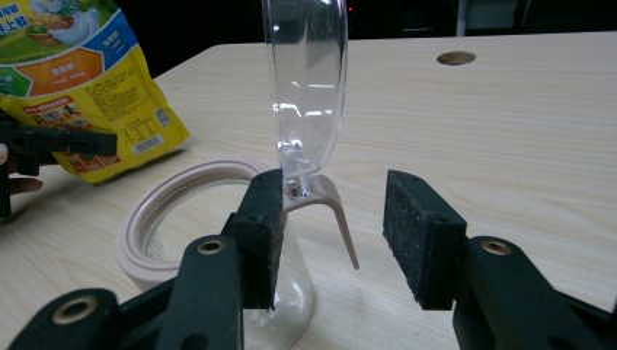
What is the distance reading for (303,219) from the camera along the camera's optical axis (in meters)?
0.26

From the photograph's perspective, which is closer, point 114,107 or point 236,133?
point 114,107

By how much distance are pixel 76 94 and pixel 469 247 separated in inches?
13.88

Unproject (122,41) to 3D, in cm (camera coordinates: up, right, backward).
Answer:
(12.8, -17.8, -30.2)

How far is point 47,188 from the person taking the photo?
38.0 cm

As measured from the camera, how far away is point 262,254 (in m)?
0.07

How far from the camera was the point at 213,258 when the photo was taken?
0.07 meters

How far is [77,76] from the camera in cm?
29.1

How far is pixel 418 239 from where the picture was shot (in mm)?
79

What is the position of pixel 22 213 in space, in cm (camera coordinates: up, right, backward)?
(-4.3, -31.6, -34.8)

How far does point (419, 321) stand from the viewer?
0.18m

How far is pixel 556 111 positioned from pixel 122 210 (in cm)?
43.3

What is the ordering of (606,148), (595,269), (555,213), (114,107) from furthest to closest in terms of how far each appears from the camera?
(114,107) → (606,148) → (555,213) → (595,269)

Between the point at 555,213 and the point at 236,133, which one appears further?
the point at 236,133

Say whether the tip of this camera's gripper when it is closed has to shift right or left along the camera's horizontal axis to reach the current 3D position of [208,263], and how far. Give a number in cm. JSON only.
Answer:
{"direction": "left", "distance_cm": 2.9}

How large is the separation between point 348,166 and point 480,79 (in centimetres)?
21.3

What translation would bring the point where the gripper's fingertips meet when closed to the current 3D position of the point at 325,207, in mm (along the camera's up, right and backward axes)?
(-21, 5, -149)

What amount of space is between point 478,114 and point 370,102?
0.12 m

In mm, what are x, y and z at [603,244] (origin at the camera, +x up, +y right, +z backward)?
(-42, 179, -191)

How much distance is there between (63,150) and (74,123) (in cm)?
3.0

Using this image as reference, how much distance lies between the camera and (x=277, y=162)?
325 millimetres

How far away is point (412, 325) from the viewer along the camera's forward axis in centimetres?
17.8

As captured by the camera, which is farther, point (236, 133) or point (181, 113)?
point (181, 113)

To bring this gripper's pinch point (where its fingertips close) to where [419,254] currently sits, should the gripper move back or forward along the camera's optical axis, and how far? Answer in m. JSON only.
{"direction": "back", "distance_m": 0.035}

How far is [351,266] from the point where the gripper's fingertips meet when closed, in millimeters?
118

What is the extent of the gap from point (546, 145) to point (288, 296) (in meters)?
0.25

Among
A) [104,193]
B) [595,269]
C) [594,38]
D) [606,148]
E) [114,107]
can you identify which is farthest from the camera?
[594,38]
